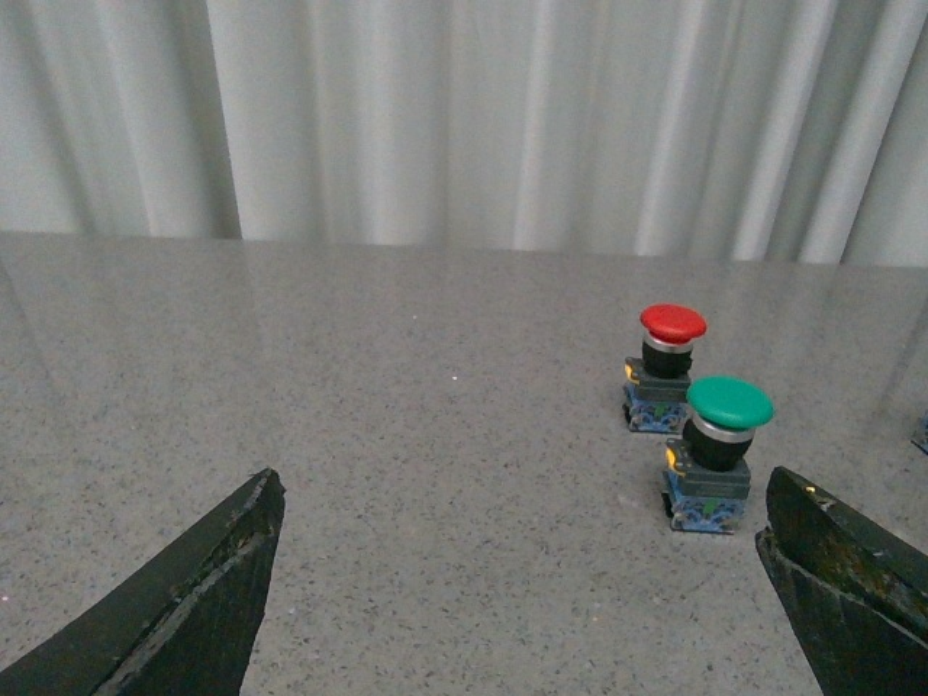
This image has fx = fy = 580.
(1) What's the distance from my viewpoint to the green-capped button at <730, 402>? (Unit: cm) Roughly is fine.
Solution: 27 centimeters.
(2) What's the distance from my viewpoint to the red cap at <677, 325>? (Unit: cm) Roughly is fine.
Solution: 34 centimeters.
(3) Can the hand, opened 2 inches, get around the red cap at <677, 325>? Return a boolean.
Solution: True
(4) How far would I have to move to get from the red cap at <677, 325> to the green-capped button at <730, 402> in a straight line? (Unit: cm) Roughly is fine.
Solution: 8 centimeters.
